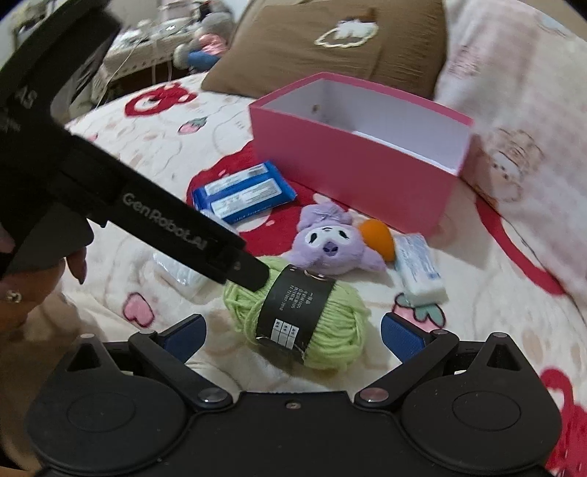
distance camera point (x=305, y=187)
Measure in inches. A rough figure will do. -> 15 in.
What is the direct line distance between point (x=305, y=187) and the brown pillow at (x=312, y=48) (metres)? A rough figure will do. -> 0.37 m.
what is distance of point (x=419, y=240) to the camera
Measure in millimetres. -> 293 mm.
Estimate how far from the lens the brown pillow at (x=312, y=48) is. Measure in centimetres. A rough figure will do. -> 47 cm.
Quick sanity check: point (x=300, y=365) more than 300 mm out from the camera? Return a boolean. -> False
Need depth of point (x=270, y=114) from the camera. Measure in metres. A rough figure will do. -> 0.32 m.
